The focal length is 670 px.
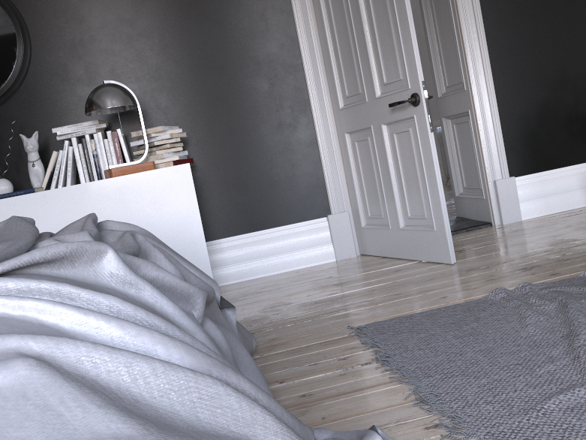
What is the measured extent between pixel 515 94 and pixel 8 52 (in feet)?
11.9

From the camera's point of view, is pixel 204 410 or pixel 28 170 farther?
pixel 28 170

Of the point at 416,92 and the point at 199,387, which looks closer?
the point at 199,387

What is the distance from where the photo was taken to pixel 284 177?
4.78m

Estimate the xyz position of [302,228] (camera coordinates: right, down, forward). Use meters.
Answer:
(0.07, 0.06, 4.80)

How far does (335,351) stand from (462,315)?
0.57 m

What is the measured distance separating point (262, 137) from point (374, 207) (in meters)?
0.94

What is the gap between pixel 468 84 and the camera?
5.00 m

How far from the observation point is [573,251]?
3687 millimetres

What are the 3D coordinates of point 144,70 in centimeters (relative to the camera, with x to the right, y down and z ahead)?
(-103, -103, 457)

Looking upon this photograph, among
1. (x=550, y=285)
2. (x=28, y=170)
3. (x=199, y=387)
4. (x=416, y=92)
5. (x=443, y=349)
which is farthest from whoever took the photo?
(x=28, y=170)

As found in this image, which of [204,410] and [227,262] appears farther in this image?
[227,262]

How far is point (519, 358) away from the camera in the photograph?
222cm

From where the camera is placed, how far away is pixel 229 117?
15.4ft

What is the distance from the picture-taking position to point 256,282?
15.0 ft

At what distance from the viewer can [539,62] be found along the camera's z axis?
504 centimetres

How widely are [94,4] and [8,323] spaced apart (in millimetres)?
3929

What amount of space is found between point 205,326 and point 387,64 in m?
2.63

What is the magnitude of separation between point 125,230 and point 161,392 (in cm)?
133

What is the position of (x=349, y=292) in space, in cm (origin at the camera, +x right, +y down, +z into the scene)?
(31, 40, 374)

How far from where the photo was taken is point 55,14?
4453 millimetres

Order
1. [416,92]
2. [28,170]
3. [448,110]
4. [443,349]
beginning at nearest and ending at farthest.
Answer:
[443,349], [416,92], [28,170], [448,110]

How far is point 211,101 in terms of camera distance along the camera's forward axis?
4.66m
